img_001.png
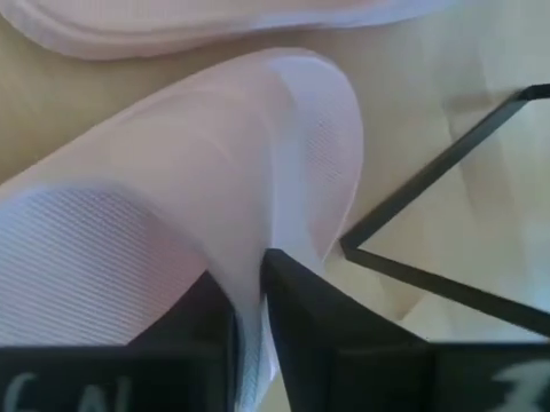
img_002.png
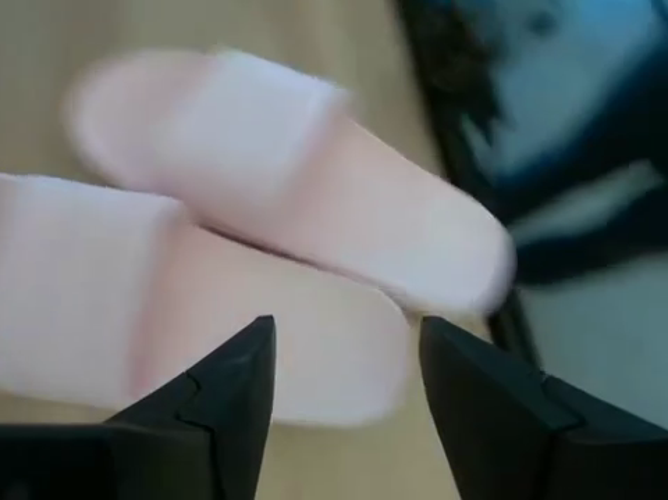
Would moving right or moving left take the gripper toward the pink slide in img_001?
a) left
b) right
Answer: a
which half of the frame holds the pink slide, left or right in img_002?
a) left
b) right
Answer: a
